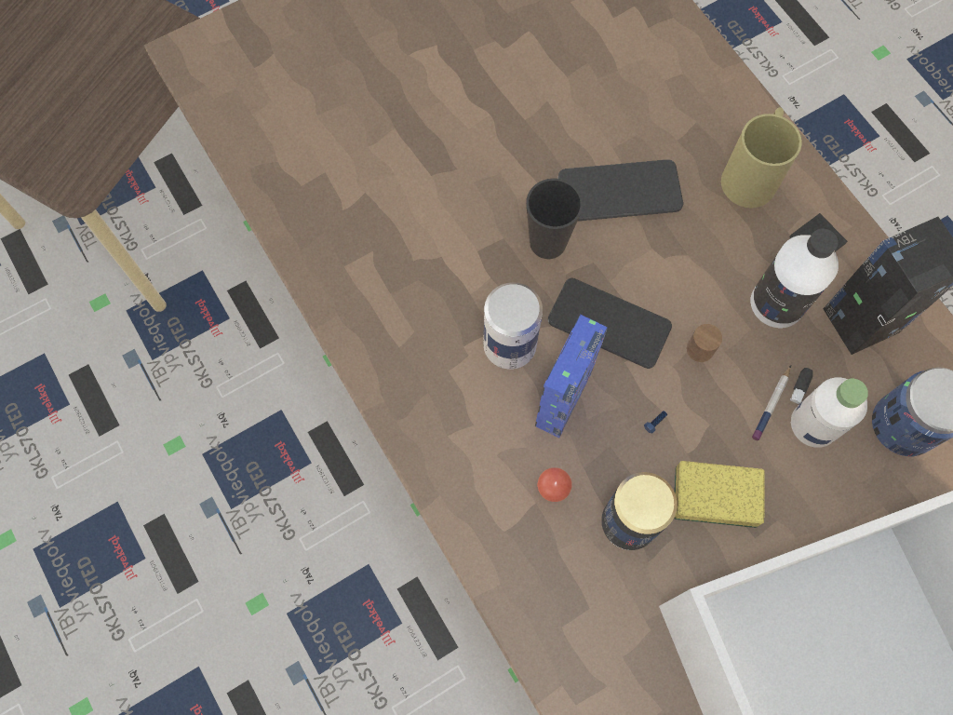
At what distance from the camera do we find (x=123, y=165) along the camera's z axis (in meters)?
1.70

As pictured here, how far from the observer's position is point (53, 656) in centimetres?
186.5

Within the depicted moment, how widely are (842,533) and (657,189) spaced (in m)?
0.52

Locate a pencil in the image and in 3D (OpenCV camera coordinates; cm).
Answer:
(771, 405), at (35.7, 5.8, 119.9)

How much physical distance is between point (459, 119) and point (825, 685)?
0.83m

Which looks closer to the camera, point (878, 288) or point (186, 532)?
point (878, 288)

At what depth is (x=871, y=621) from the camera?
1121mm

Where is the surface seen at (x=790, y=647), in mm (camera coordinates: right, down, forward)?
(352, 325, 1111)

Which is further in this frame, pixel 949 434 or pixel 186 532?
pixel 186 532

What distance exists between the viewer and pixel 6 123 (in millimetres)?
1719

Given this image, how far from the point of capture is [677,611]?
1.05 metres

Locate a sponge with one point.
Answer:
(719,493)

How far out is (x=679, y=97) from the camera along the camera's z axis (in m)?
1.35

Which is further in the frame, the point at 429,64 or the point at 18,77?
the point at 18,77

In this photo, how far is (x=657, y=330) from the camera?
1232mm

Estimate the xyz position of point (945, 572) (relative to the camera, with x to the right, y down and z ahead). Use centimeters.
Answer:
(50.6, 23.1, 107.0)

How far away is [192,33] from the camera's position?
1.39m

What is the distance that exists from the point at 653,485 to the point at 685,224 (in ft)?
1.31

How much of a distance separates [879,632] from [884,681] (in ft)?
0.17
